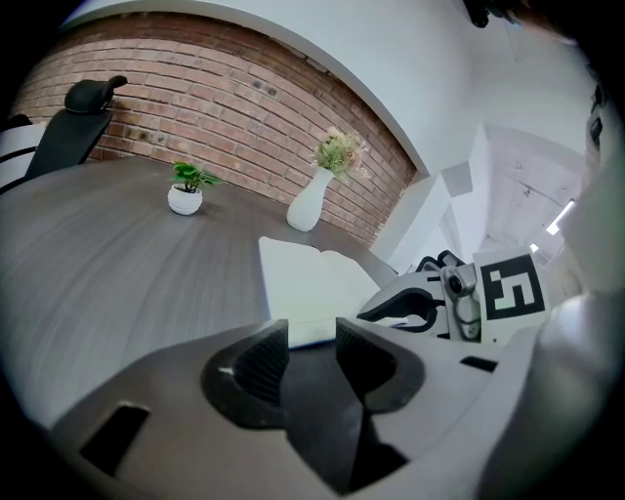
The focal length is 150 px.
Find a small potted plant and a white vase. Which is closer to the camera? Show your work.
Small potted plant: pixel (187, 190), depth ≈ 20.3 cm
White vase: pixel (311, 204), depth ≈ 44.0 cm
Comparison: 20.3 < 44.0
Closer to the camera: small potted plant
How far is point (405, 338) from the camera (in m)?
0.064
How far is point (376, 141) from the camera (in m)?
0.712
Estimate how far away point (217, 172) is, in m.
0.528
